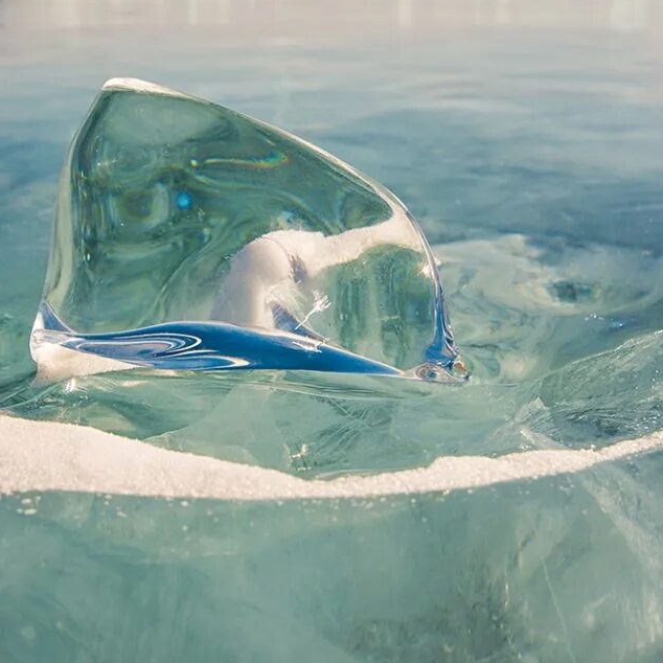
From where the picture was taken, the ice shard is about 75 cm away.
